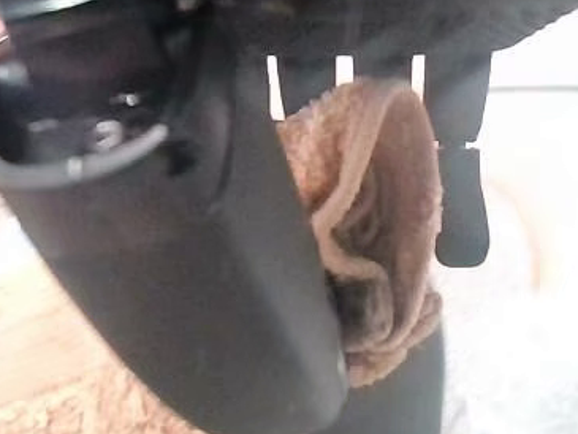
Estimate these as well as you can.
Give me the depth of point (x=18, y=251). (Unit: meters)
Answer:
0.425
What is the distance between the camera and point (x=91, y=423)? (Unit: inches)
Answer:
4.8
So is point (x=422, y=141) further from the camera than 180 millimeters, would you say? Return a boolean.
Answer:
False
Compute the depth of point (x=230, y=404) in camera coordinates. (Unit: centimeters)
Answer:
8.3
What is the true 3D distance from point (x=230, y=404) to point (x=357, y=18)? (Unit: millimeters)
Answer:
64
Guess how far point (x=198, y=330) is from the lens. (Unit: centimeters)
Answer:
7.0
